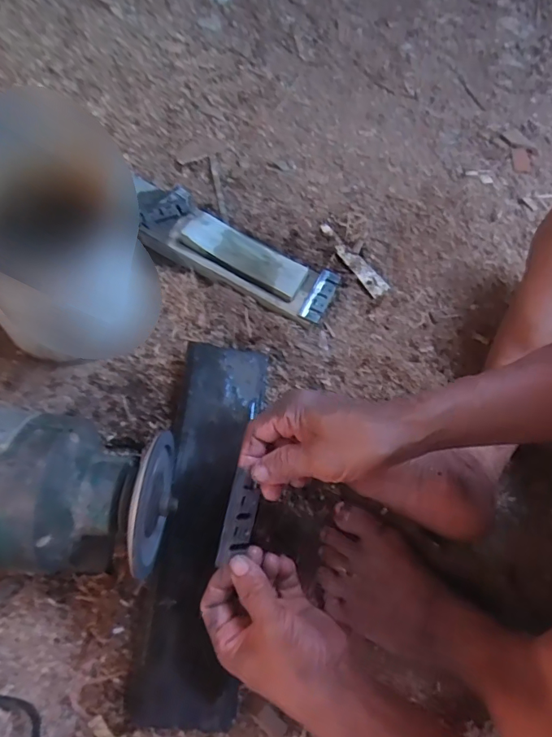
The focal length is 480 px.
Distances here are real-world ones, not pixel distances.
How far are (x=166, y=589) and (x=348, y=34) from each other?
3.448 ft

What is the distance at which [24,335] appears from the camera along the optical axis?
1.808 ft

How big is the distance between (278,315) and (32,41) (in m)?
0.730

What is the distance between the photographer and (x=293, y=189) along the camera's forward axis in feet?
2.513

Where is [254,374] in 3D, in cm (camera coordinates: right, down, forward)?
(-2.5, 0.7, 57.2)

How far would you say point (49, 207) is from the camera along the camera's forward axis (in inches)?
21.97

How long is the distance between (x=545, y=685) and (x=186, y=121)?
873 millimetres

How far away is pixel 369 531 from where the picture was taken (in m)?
0.518

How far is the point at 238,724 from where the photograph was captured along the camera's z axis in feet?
1.540

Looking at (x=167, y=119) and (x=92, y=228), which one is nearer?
(x=92, y=228)

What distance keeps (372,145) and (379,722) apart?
2.617 feet

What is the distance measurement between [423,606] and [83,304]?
50.1cm

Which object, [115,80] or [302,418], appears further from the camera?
[115,80]

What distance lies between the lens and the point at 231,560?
1.279ft

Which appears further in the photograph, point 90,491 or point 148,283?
point 148,283

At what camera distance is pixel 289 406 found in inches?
14.84

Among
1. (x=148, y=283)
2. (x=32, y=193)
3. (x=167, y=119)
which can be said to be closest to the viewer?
(x=32, y=193)

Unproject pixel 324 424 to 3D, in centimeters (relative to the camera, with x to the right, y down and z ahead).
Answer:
(3.6, 4.1, 35.0)

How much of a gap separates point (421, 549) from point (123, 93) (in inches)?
34.29

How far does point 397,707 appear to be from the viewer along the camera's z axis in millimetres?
347

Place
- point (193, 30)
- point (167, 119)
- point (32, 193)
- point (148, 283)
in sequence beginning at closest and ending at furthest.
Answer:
point (32, 193) < point (148, 283) < point (167, 119) < point (193, 30)

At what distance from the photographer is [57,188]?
0.563m

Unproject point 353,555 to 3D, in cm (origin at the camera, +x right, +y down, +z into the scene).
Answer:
(8.3, 19.9, 51.4)
